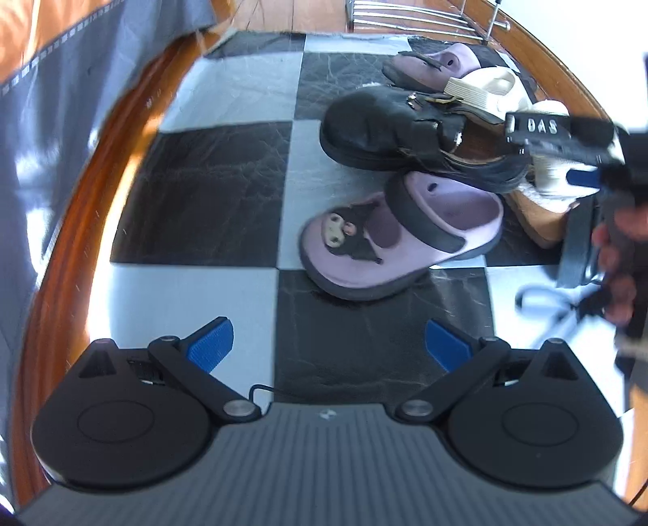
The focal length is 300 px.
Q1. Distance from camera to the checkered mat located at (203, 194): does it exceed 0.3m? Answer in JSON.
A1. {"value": true}

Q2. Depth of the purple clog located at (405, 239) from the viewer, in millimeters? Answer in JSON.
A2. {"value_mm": 311}

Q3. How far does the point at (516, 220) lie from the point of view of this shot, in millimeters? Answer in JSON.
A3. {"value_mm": 397}

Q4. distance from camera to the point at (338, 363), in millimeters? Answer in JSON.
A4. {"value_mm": 319}

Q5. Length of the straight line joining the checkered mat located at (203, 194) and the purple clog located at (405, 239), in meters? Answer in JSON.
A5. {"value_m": 0.297}

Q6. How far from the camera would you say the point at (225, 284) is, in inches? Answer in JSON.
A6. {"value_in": 14.1}

